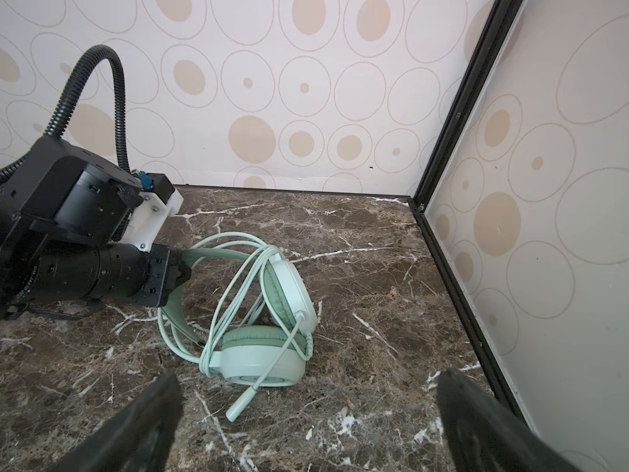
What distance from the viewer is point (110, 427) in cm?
6.6

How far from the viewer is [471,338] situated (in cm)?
43.4

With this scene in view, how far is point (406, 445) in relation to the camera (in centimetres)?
31.4

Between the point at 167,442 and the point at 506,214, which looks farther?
the point at 506,214

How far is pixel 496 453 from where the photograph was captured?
0.07 meters

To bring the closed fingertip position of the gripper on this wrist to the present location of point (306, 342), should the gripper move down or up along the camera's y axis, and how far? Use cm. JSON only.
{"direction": "down", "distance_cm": 6.6}

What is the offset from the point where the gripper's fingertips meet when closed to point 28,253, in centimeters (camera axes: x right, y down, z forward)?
(-20.3, -3.8, 9.2)

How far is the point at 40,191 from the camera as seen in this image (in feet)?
0.59

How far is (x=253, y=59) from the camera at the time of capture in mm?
485

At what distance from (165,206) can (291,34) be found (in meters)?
0.36

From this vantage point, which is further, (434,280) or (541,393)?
(434,280)

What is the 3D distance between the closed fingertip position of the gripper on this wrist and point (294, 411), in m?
0.28

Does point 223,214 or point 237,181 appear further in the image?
point 237,181

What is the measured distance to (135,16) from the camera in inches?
17.18

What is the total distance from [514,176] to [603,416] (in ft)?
1.01

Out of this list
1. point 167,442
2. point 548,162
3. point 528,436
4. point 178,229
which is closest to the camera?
point 528,436

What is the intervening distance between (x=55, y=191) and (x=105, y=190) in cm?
2.8

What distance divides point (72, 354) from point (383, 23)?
66.9 centimetres

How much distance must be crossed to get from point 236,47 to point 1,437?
59.0 cm

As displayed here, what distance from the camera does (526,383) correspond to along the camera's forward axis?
398mm

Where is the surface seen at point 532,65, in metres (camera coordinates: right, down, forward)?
(0.331, -0.243, 0.403)

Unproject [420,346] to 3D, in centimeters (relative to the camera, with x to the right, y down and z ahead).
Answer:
(15.7, 15.4, 39.8)

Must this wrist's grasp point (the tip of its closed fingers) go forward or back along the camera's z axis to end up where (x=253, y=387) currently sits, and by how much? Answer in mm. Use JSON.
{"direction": "forward", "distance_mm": 175}

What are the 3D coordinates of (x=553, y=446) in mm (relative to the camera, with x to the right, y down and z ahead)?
(317, 261, 357)

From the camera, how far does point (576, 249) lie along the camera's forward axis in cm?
33.7

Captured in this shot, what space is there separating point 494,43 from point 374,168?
29.5cm

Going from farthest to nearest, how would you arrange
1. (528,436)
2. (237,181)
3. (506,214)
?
(237,181)
(506,214)
(528,436)
